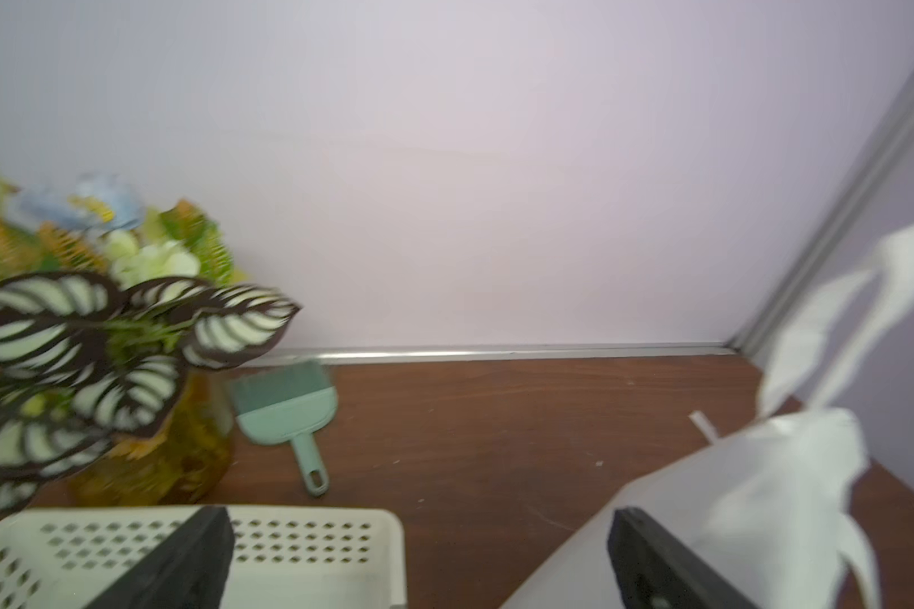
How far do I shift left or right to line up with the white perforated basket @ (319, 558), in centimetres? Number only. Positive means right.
-8.8

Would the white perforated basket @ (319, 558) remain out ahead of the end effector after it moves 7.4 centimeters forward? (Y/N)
Y

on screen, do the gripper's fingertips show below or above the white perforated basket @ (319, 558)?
above

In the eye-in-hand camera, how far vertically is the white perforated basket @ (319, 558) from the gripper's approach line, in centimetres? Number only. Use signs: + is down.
+25.6

